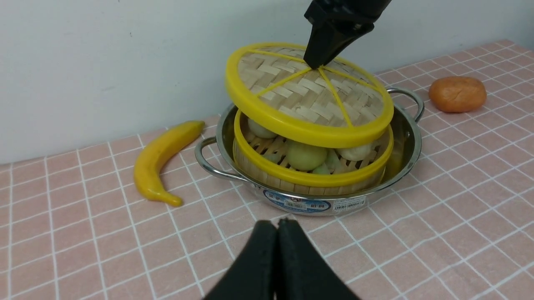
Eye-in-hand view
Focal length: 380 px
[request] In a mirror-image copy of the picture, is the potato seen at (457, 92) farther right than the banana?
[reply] No.
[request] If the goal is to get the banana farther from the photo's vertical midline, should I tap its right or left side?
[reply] Right.
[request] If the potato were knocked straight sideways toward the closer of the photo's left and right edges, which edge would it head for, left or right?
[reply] Right.
